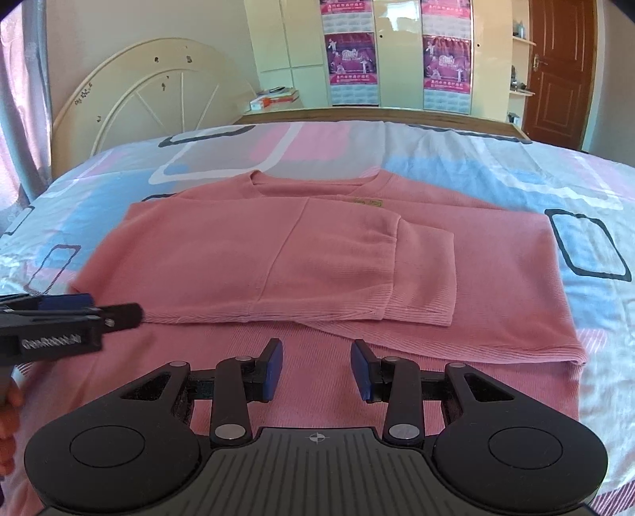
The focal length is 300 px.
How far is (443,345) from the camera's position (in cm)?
18.1

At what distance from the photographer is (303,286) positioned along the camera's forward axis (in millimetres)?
219

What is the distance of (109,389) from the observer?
178 mm

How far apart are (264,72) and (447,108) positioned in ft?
5.140

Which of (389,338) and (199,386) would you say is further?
(389,338)

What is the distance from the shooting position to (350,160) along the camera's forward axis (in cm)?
38.3

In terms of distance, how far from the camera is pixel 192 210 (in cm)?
33.3

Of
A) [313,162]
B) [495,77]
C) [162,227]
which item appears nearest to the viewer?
[162,227]

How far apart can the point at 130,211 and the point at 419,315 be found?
15.63 inches

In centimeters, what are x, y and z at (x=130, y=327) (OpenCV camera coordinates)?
(-12.6, 3.5, 16.7)

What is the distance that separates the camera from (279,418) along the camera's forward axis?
0.161 metres

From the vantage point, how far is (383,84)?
6.445 feet

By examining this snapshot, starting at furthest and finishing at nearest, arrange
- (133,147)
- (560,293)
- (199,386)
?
1. (133,147)
2. (560,293)
3. (199,386)

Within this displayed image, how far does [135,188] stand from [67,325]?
0.425 meters

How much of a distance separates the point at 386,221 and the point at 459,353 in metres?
0.134

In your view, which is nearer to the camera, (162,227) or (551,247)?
(551,247)

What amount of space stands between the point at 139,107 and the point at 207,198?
1177 mm

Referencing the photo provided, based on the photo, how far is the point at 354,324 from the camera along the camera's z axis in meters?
0.200

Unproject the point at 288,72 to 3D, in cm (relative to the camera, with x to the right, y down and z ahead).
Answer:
(-25.2, -168.7, 204.5)

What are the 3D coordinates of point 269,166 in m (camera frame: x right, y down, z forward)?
(-0.071, -0.157, 0.405)

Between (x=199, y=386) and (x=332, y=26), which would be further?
(x=332, y=26)

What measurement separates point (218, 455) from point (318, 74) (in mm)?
2577

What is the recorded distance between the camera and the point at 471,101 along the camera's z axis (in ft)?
6.067
